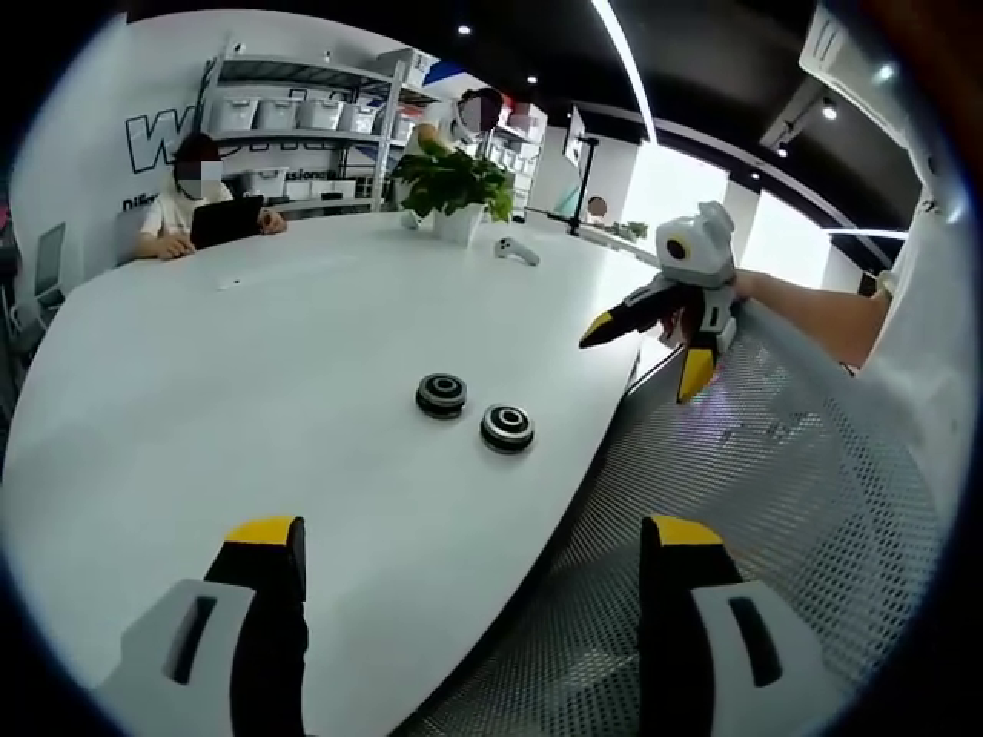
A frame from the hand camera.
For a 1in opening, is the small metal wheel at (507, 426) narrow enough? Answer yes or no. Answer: no
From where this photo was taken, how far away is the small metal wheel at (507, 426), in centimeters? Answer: The distance from the camera to the small metal wheel at (507, 426) is 25.1cm.
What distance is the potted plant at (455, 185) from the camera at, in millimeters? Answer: Seen from the camera, the potted plant at (455, 185) lies at a depth of 781mm.
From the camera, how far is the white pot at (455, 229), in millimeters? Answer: The camera sees the white pot at (455, 229) at a depth of 882mm.
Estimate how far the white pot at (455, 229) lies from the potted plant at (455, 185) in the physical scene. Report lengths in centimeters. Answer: The estimated distance from the white pot at (455, 229) to the potted plant at (455, 185) is 13.9cm.
